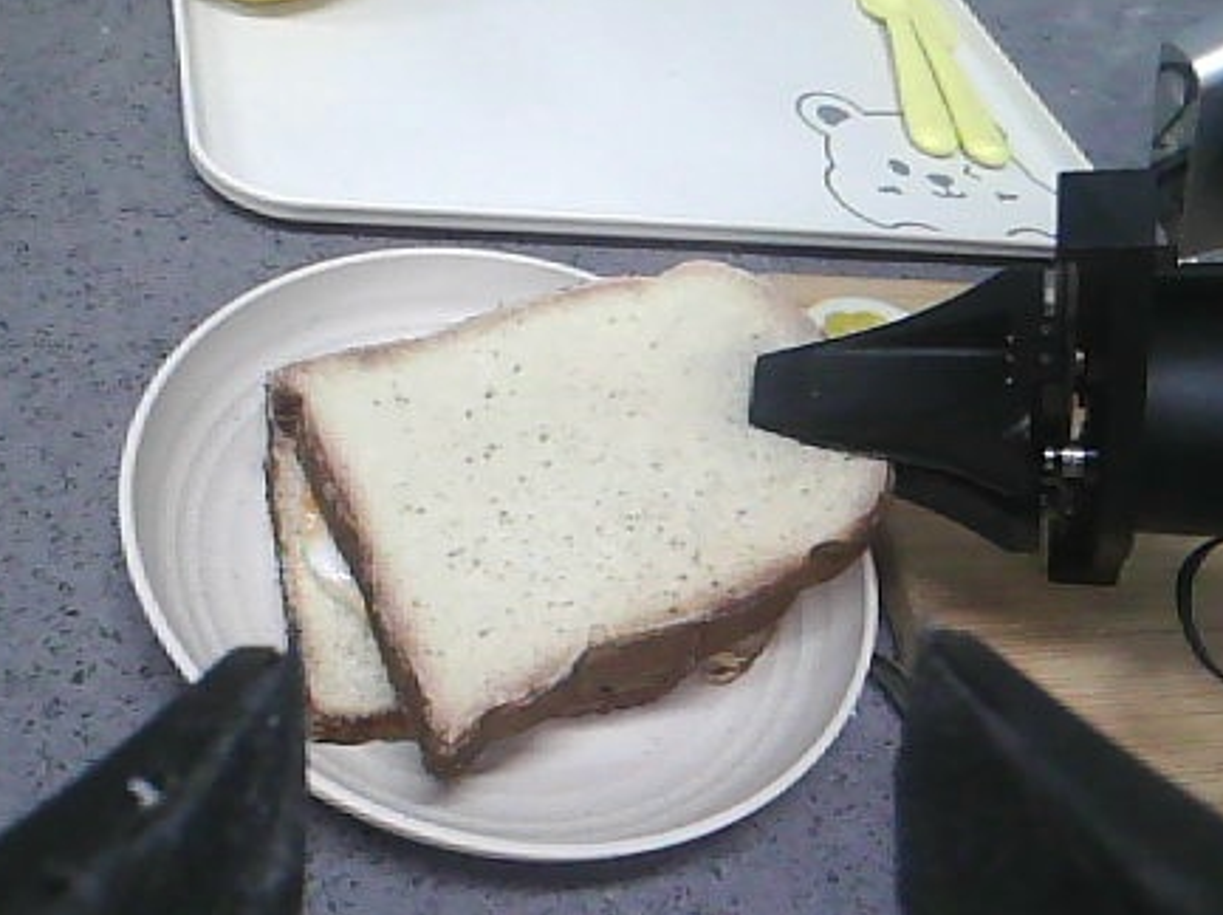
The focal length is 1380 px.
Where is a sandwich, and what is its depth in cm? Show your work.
Location: (535, 515)
Opposite edges: (283, 593), (820, 449)
Size in the image = sqrt((820 - 283)**2 + (593 - 449)**2) = 556 px
Physical size ~ 13.3 cm
Distance = focal length * physical size / size in the image = 1380 * 13.3 / 556 = 33.0 cm
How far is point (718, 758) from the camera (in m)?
0.34
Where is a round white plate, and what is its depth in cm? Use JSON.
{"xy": [642, 778], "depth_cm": 32.8}
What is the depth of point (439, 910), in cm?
30.0
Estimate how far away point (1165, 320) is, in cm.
29.2
